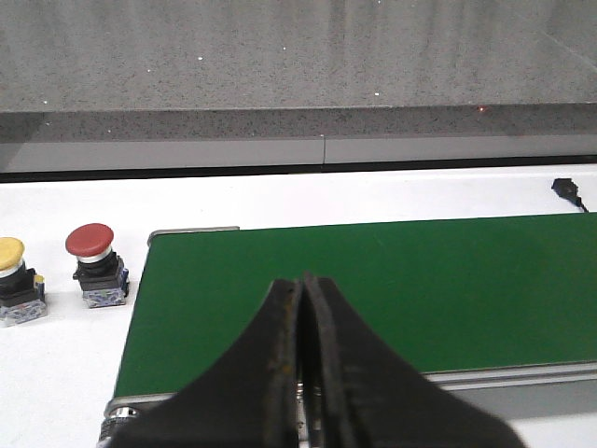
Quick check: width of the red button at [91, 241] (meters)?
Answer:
Probably around 0.038 m.
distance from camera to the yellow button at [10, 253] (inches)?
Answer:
14.9 in or so.
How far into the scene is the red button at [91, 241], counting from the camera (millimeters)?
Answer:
The red button at [91, 241] sits about 390 mm away.
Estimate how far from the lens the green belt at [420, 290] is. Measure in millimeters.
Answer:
The camera is 354 mm from the green belt at [420, 290].
